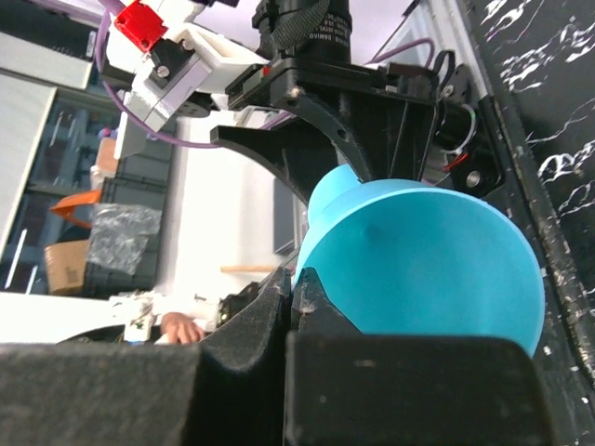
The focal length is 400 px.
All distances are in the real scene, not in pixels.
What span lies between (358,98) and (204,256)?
2174 mm

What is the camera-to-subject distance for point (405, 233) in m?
0.19

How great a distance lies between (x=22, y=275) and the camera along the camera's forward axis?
2386mm

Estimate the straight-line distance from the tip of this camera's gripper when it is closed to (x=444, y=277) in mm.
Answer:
74

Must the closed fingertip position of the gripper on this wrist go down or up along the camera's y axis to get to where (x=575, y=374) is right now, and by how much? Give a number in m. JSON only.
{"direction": "down", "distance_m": 0.120}

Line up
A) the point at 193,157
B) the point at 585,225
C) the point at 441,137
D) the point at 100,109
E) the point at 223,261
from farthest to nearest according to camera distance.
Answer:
the point at 100,109, the point at 193,157, the point at 223,261, the point at 441,137, the point at 585,225

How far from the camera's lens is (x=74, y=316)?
2.02 meters

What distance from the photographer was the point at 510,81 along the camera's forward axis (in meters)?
0.47

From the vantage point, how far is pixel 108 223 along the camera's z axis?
2150mm

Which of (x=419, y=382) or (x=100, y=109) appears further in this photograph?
(x=100, y=109)

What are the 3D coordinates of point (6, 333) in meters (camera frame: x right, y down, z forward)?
(-1.346, 0.510, 1.905)

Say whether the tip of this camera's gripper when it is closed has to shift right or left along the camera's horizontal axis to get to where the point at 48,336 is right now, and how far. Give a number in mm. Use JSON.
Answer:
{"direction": "left", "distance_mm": 1180}

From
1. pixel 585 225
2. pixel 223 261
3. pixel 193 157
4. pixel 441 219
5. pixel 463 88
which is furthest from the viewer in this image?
pixel 193 157

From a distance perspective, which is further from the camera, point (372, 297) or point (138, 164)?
point (138, 164)

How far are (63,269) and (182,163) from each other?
87.4 cm

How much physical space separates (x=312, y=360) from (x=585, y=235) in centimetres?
42.7

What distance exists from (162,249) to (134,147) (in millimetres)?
1403

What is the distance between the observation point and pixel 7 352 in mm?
34

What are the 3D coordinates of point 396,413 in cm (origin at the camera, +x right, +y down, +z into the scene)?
(0.7, 1.4, 3.0)

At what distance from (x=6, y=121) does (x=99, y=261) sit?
133.0 centimetres

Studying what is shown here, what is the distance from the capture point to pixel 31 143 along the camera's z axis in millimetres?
2663

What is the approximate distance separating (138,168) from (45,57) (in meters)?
1.32

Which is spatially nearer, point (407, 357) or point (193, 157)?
point (407, 357)

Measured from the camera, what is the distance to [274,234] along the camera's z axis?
2.45 m

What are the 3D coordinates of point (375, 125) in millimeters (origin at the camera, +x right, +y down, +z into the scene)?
(45, -56, 233)

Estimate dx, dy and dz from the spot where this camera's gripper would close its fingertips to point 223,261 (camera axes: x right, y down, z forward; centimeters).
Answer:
(-42.1, 20.3, 219.6)

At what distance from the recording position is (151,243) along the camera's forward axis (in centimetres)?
221.2
